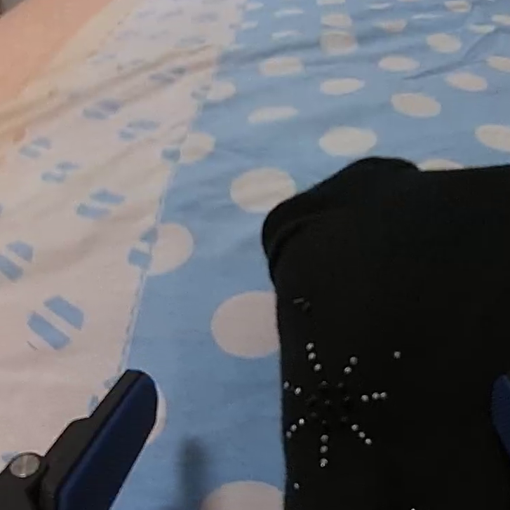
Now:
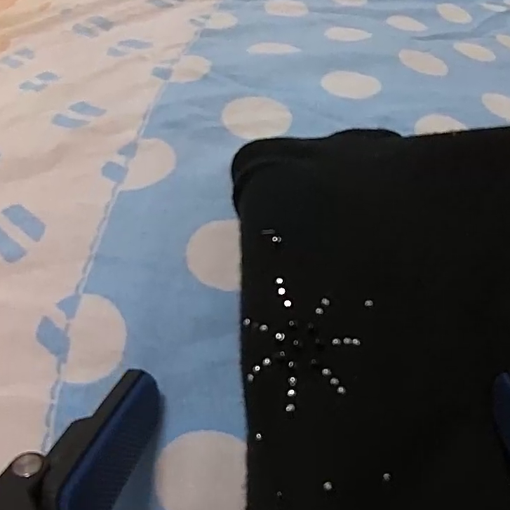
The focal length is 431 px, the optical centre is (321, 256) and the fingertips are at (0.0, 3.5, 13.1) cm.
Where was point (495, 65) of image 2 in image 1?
[488, 92]
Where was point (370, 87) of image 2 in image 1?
[366, 141]
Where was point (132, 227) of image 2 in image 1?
[161, 308]
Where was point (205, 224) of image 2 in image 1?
[227, 299]
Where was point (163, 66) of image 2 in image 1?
[171, 147]
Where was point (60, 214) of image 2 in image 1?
[96, 302]
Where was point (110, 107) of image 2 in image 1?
[128, 194]
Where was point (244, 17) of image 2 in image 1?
[242, 83]
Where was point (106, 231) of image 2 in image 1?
[139, 314]
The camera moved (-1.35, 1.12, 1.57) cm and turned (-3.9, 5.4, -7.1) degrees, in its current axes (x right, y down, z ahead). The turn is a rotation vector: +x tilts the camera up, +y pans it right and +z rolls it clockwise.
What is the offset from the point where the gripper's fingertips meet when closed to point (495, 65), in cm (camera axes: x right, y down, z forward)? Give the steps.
In image 1: (488, 92)
Lens distortion: too large to triangulate
Estimated depth: about 25.6 cm
Right of the camera: about 11.9 cm
Down from the camera: about -13.0 cm
Offset = (right, down, depth) - fingertips = (11.9, -13.0, 25.6) - (0.0, 3.5, 13.1) = (11.9, -16.5, 12.5) cm
Between the fingers? no
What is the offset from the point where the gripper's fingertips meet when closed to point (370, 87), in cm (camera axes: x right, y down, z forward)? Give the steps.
In image 1: (366, 141)
Lens distortion: large, but it has little effect on this depth
With the camera's turn undone = (366, 141) rotated by (3.9, -5.4, 7.1) degrees = (342, 114)
Shift in x = 342 - 370 = -28 px
Pixels from centre = 342 - 321 = 21 px
Depth = (focal length * move right - pixels from centre * move ahead) / shift = (431 * (-1.35) - 21 * 1.57) / (-28) = (-581.85 - 32.97) / (-28) = -614.82 / (-28) = 22.0 cm
Right of the camera: about 2.7 cm
Down from the camera: about -9.2 cm
Offset = (right, down, depth) - fingertips = (2.7, -9.2, 22.0) - (0.0, 3.5, 13.1) = (2.7, -12.7, 8.9) cm
Between the fingers? no
